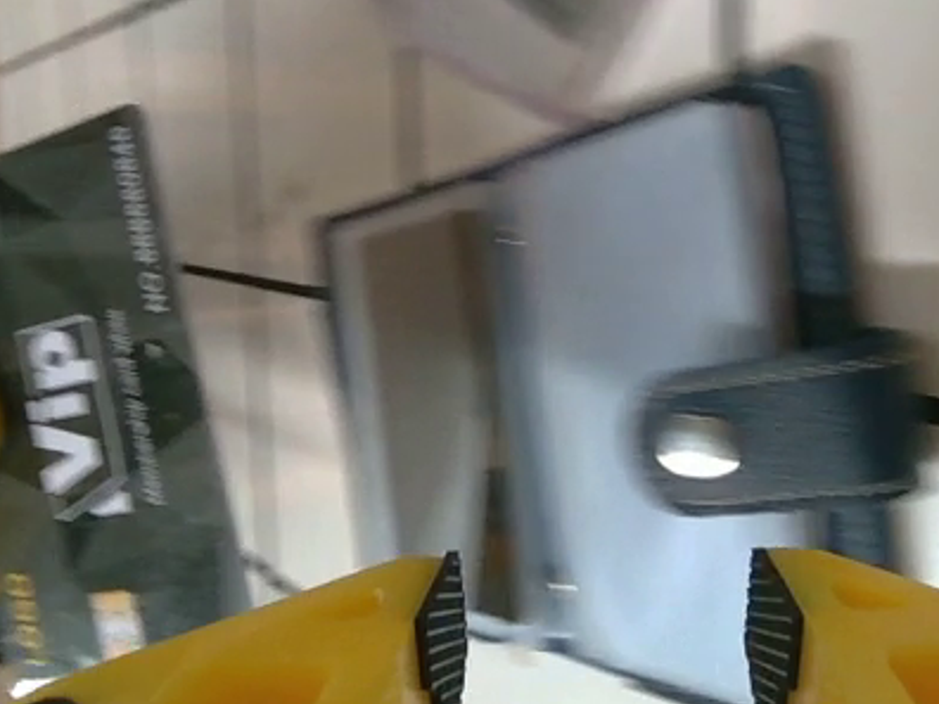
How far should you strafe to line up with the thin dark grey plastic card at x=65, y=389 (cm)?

Left 8.1 cm.

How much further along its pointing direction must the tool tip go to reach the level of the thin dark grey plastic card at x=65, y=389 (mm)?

50 mm.

